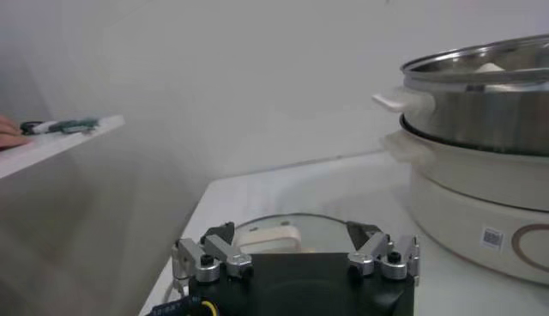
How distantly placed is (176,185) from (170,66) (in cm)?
30.4

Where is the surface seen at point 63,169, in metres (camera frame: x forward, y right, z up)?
(0.751, -0.565, -0.018)

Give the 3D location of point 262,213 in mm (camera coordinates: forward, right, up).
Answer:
(530, -23, -95)

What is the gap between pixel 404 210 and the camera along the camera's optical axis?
451 mm

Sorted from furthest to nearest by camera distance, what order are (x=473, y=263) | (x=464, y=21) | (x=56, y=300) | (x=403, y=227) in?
1. (x=56, y=300)
2. (x=464, y=21)
3. (x=403, y=227)
4. (x=473, y=263)

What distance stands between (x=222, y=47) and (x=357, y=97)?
0.320m

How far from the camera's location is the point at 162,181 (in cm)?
75.2

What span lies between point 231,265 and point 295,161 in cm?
56.7

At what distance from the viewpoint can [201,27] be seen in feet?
1.968

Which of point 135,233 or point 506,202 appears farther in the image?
point 135,233

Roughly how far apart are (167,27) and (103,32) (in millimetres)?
145

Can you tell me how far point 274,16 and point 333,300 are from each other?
582 millimetres

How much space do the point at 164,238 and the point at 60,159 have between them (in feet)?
1.130

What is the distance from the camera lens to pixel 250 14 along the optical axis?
585 mm

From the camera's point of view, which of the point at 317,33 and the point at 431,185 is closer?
the point at 431,185

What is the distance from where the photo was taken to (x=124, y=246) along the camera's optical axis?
2.759 feet

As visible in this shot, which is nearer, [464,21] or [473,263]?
[473,263]

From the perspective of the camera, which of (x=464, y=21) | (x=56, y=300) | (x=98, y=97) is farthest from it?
(x=56, y=300)

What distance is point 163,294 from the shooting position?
37.6 centimetres

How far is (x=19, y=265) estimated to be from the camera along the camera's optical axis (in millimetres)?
888

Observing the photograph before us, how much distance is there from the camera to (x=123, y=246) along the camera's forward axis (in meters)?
0.842

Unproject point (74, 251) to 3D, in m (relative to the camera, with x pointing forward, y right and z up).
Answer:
(0.859, -0.614, -0.270)

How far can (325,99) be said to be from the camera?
2.127 ft
